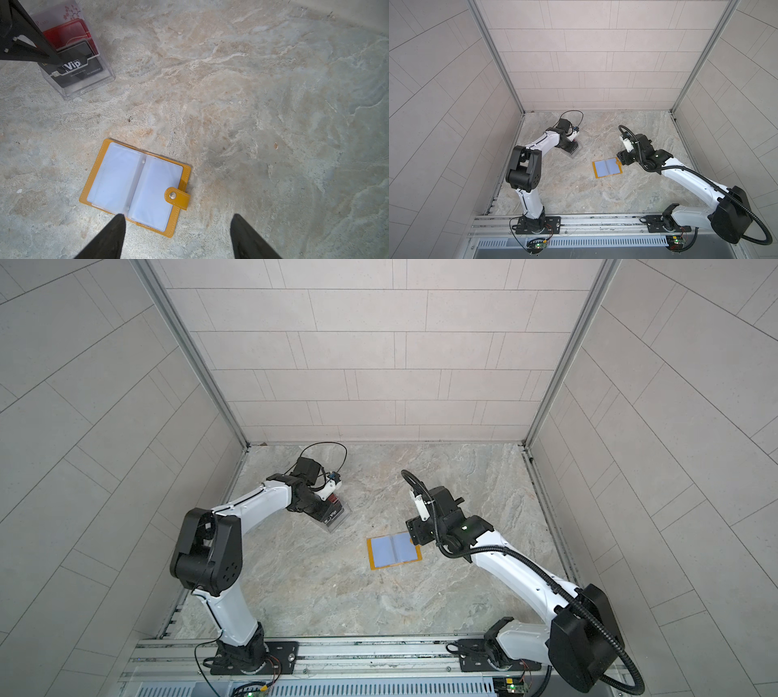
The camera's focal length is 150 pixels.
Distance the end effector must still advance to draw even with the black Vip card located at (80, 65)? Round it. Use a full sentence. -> Looking down the gripper's axis, the fingertips are behind the black Vip card located at (80, 65) by 24 centimeters.
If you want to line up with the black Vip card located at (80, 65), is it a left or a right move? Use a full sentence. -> The lateral correction needed for the black Vip card located at (80, 65) is to the left.
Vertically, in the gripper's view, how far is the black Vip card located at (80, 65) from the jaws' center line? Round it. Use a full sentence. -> In the tool frame, the up-or-down offset from the tool line to the black Vip card located at (80, 65) is 8 centimeters up.
